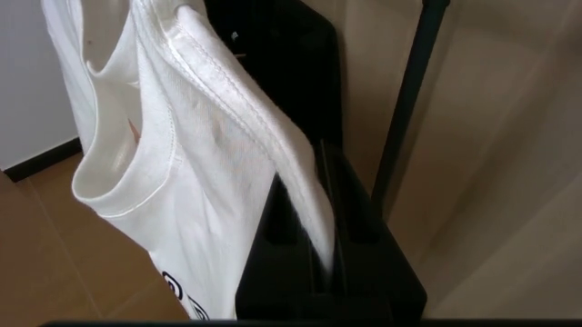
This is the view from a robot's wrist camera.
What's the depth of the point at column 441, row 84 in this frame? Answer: 50.0 cm.
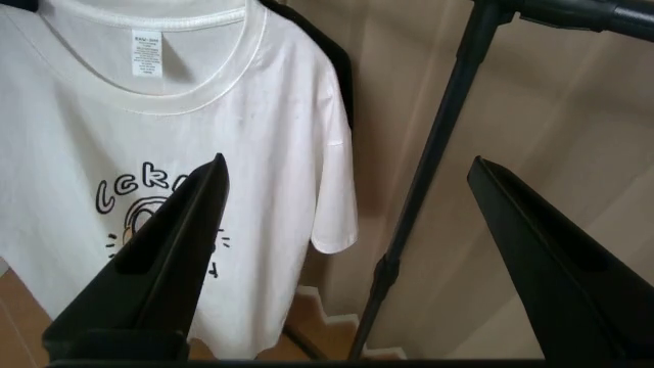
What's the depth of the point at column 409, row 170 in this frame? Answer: 65.5 cm.
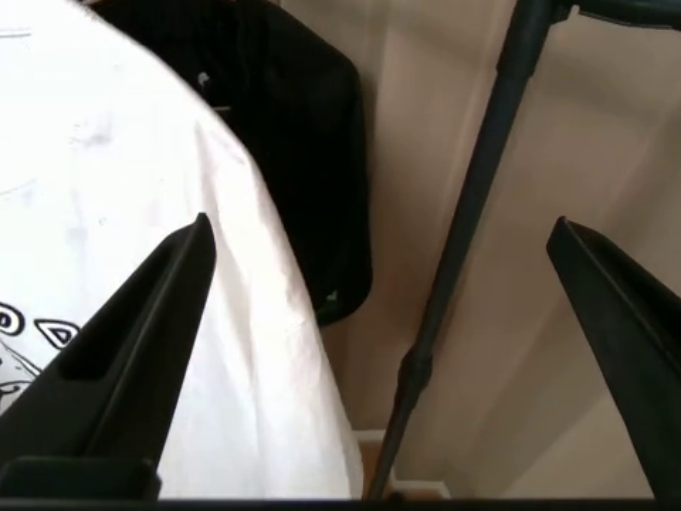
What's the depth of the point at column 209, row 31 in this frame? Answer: 48.7 cm.
